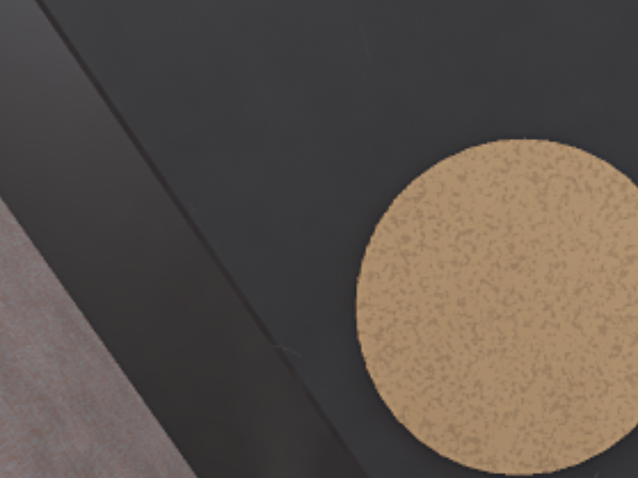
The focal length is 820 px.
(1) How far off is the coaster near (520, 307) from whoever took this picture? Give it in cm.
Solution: 24.1
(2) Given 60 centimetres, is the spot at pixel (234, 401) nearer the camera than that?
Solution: Nope
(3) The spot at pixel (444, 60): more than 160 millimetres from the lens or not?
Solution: Yep
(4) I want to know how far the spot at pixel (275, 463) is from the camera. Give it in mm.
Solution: 1173
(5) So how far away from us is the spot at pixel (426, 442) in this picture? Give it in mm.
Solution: 239
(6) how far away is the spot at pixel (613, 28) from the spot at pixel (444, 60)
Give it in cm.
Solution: 5.3
